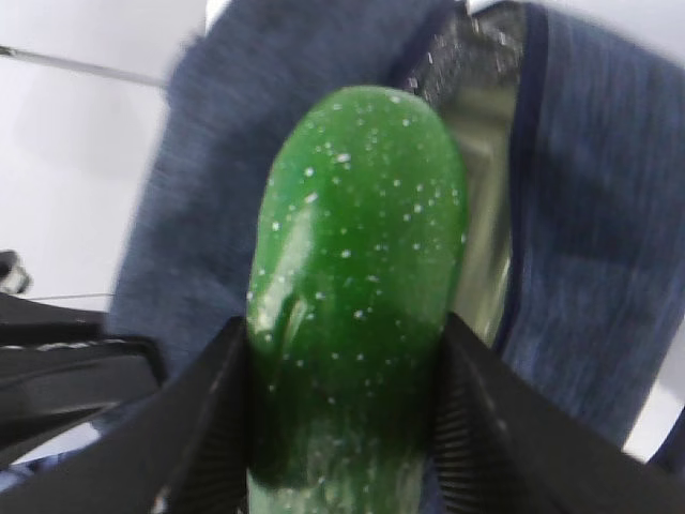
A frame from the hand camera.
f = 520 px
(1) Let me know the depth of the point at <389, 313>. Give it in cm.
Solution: Roughly 9.8 cm
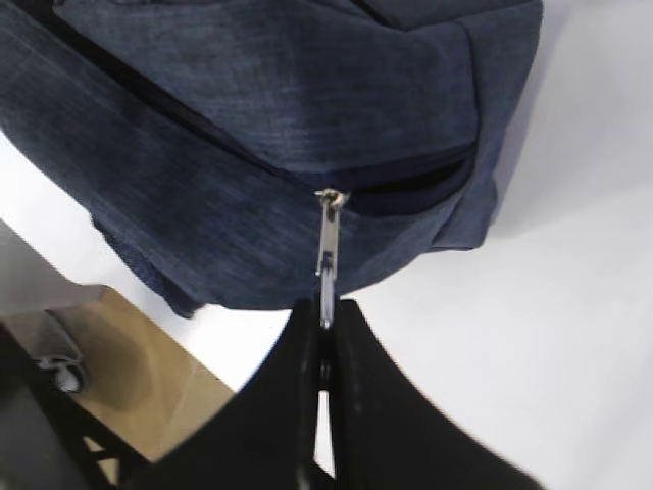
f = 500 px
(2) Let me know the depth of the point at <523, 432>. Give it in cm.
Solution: Roughly 29.0 cm
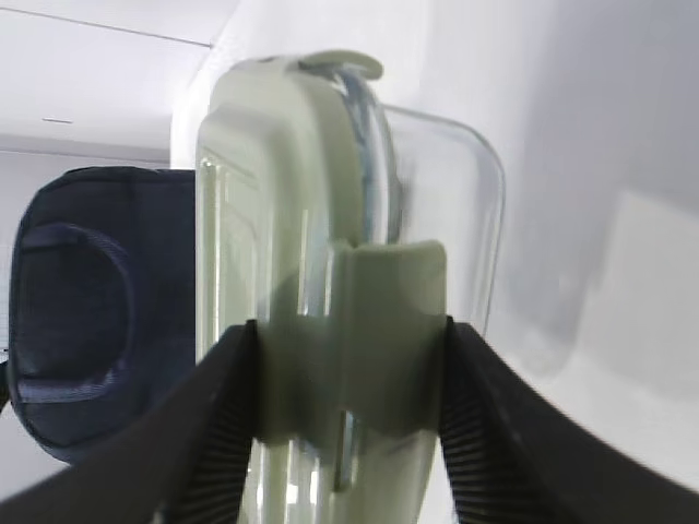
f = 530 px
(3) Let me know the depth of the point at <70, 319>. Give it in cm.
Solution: Roughly 37.8 cm
